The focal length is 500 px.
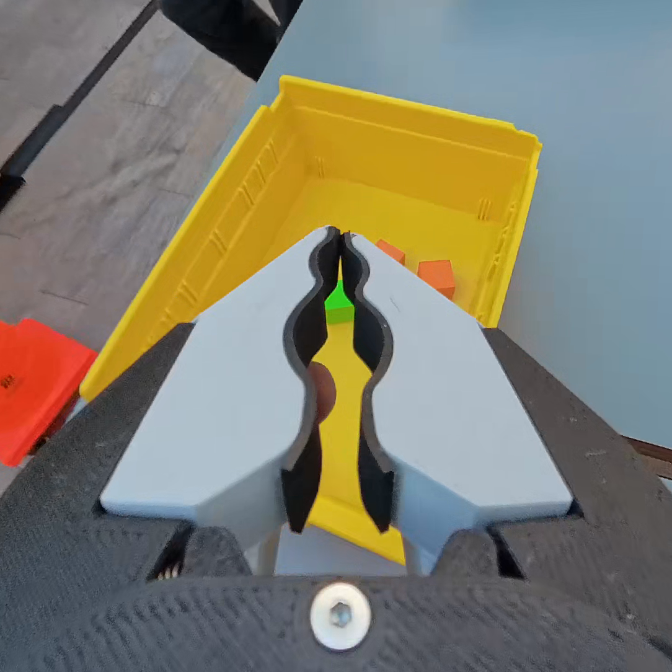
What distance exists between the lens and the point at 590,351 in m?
0.38

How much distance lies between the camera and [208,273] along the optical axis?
1.233ft

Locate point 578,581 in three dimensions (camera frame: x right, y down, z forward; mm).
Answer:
(28, 27, 60)

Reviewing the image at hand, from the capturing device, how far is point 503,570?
2.45 inches

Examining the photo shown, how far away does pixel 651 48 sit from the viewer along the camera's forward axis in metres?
0.48

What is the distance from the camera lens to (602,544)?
0.207 feet

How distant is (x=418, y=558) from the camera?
10.12 inches

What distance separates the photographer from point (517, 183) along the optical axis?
0.37 metres

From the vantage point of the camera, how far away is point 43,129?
5.461 feet

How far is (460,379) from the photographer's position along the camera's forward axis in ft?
0.28
